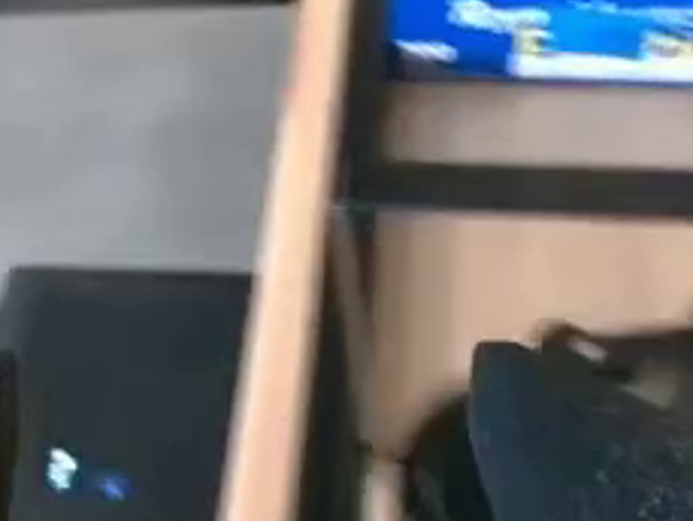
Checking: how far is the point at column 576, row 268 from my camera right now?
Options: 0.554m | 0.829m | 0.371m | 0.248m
0.371m
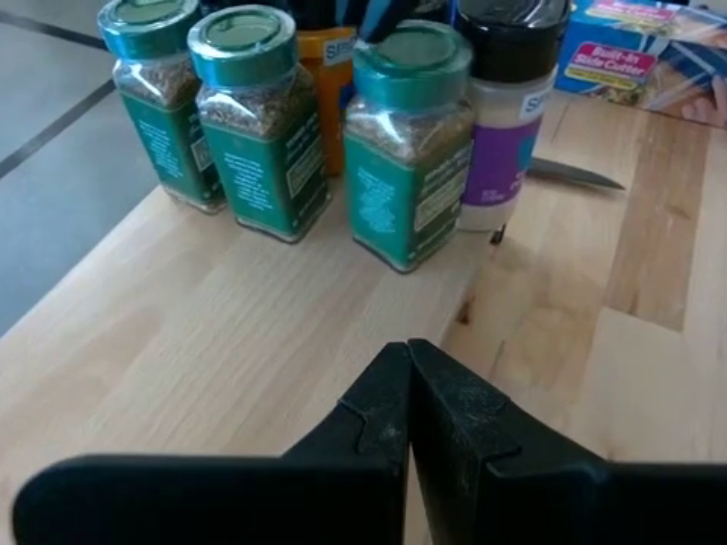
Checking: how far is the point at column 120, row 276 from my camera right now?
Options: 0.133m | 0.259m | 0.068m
0.259m
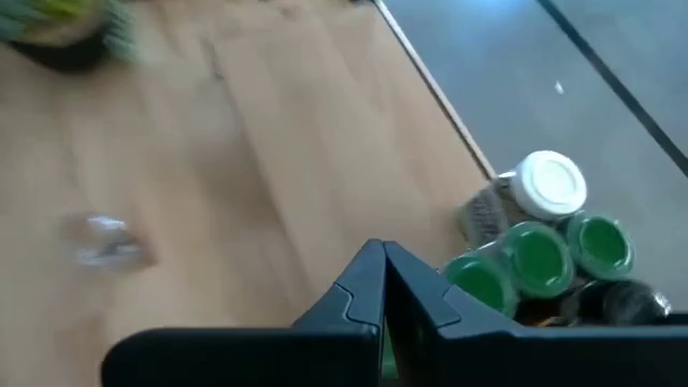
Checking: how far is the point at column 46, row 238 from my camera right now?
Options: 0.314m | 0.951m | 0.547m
0.314m
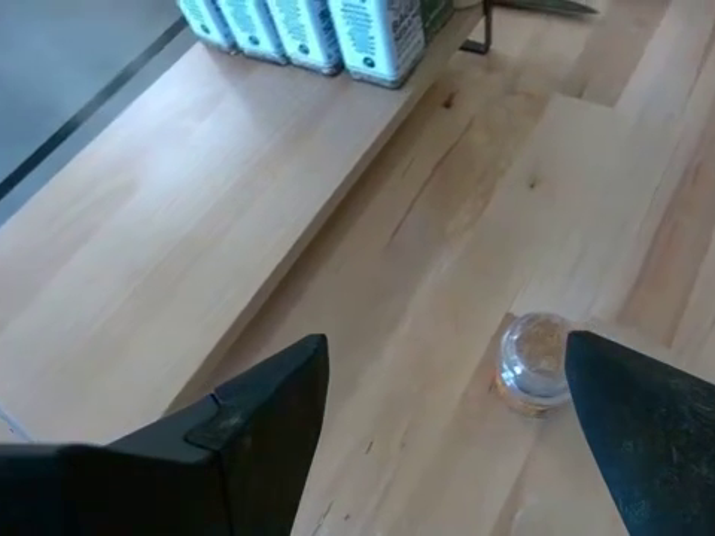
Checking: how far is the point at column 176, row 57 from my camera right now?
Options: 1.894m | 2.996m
1.894m
